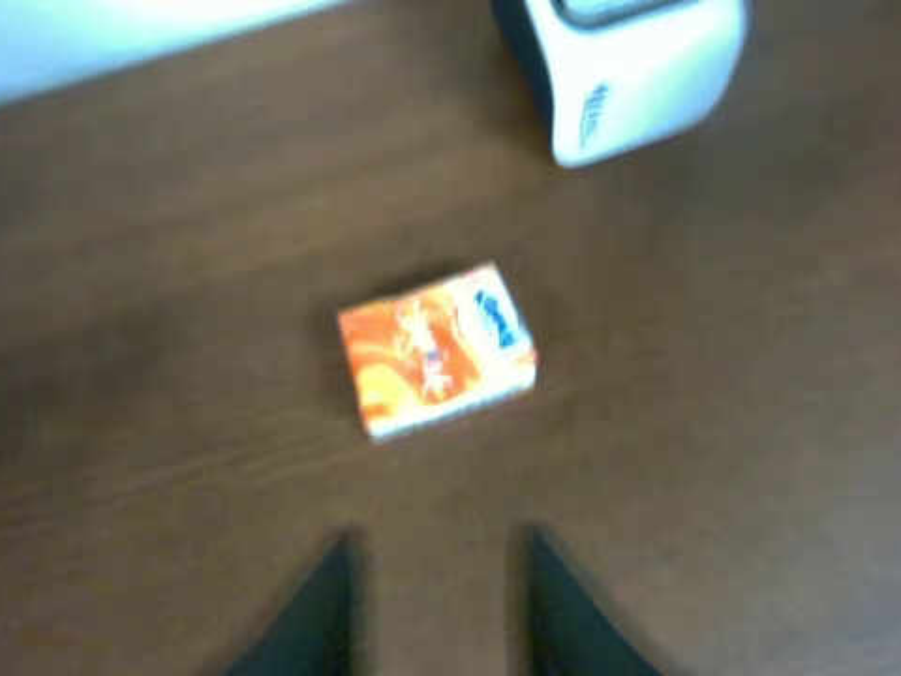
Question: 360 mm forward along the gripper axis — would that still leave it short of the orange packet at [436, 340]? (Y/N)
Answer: N

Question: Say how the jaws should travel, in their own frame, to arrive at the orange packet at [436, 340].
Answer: 3 mm to the left, 38 mm down, 152 mm forward

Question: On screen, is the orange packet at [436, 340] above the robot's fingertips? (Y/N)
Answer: Y

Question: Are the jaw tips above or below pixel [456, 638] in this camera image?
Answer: above

